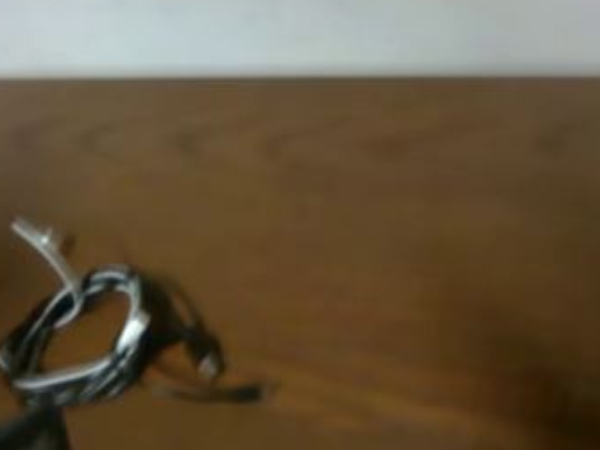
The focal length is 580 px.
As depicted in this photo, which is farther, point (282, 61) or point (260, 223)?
point (282, 61)

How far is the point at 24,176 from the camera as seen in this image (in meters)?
0.59

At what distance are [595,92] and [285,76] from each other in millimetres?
298

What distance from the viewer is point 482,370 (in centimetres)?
35.2

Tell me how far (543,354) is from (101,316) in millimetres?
318

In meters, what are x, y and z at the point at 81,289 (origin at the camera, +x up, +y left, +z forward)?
(-0.049, 0.162, 0.448)

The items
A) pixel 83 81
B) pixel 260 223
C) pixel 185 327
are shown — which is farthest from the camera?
pixel 83 81

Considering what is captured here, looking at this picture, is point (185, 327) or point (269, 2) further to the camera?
point (269, 2)

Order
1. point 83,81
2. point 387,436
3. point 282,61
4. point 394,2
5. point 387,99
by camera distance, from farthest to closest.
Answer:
1. point 83,81
2. point 282,61
3. point 387,99
4. point 394,2
5. point 387,436

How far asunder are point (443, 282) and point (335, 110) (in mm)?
223

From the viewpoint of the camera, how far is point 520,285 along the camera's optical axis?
384 mm

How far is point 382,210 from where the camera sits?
0.46 metres

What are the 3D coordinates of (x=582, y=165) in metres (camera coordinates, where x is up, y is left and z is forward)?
(0.047, -0.223, 0.441)

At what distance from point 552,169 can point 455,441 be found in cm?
23.4

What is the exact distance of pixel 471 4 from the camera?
0.49 meters

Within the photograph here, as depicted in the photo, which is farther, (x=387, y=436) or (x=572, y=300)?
(x=572, y=300)

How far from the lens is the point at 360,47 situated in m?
0.56

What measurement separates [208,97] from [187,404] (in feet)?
1.10

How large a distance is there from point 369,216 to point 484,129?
13.2 centimetres

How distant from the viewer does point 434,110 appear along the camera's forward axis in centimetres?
52.3

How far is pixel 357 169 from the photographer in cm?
49.4

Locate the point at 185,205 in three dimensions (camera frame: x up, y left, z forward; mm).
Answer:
(17, 97, 512)

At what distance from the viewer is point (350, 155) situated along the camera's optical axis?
50.8 cm
